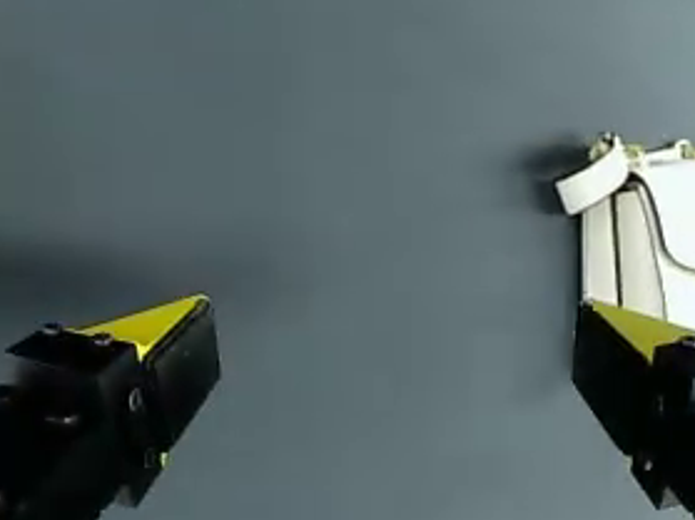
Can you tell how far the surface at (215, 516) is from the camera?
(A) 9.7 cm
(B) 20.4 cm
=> B
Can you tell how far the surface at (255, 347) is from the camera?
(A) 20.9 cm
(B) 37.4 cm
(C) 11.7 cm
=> A
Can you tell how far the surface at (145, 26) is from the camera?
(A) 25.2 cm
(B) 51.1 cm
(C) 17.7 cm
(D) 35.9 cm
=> C
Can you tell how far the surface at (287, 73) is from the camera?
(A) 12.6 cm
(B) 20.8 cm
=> B
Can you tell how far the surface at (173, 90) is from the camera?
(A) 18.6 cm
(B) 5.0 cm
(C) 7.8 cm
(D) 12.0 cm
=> A
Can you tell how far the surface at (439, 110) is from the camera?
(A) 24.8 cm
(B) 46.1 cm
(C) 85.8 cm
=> A
